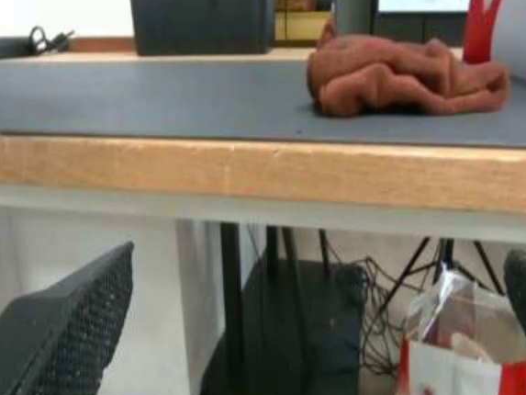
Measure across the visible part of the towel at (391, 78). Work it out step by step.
True size ≈ 13.2 cm
Endpoints: (308, 66), (506, 96)
Apparent size = √((506 − 308)² + (96 − 66)²) = 200 px
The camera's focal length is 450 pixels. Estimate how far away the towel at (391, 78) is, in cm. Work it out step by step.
Depth = focal length × true size ÷ apparent size = 450 × 13.2 ÷ 200 = 29.7 cm
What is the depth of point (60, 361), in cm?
8.1
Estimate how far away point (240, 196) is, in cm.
25.1
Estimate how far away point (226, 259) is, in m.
1.167
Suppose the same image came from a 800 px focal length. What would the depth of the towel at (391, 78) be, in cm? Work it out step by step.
Depth = focal length × true size ÷ apparent size = 800 × 13.2 ÷ 200 = 52.8 cm
